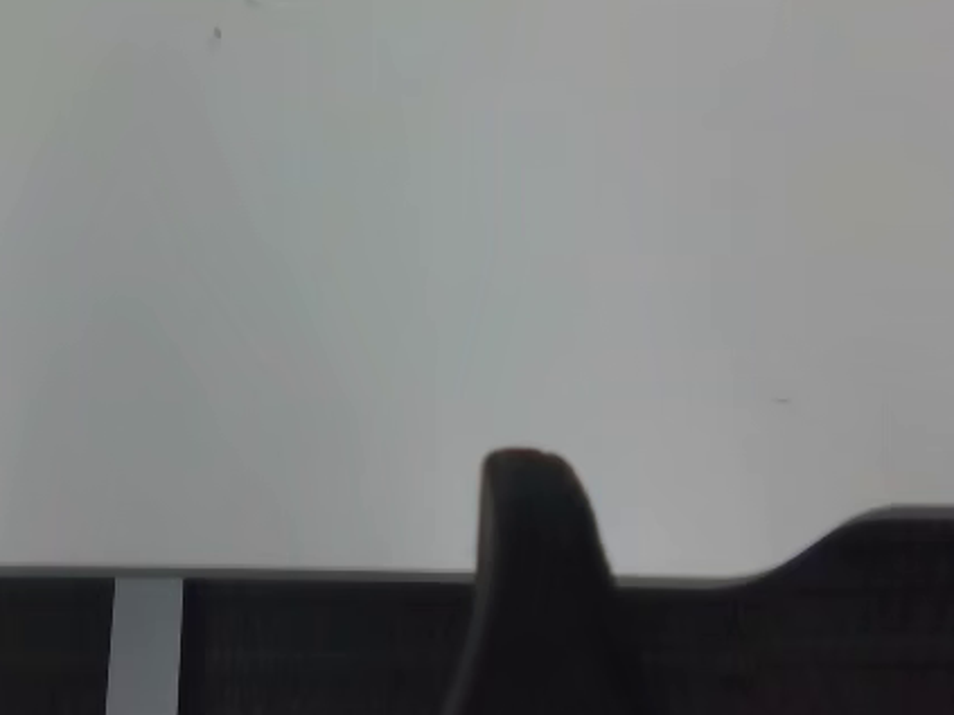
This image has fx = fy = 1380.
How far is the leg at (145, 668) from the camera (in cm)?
120.3
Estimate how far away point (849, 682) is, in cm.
120.8
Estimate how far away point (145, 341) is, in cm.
50.3
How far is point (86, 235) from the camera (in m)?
0.522
